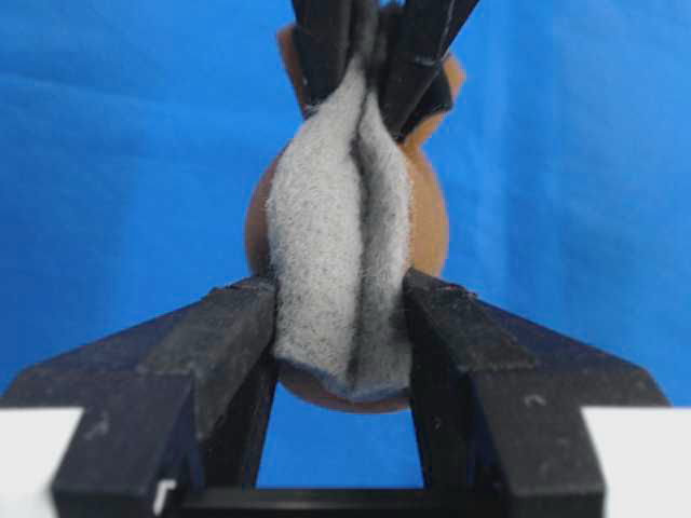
Query: How far is the point at (446, 157) from where the picture was taken?
1) 25.8in
2) 12.6in
Result: 2
Query: How far is the point at (79, 169) from where the picture was taken?
1) 11.8in
2) 22.2in
Result: 1
Query: How far is the point at (135, 318) from where the picture was taken?
1) 5.9in
2) 11.2in
Result: 2
Query: How far is the point at (193, 225) from where the picture was taken?
1) 11.7in
2) 3.0in
3) 5.9in
Result: 1
Query: How far is the point at (305, 277) from where the picture was taken?
1) 2.4in
2) 5.3in
Result: 2
Query: How far is the point at (397, 185) from where the picture was taken?
1) 3.5in
2) 5.4in
Result: 2
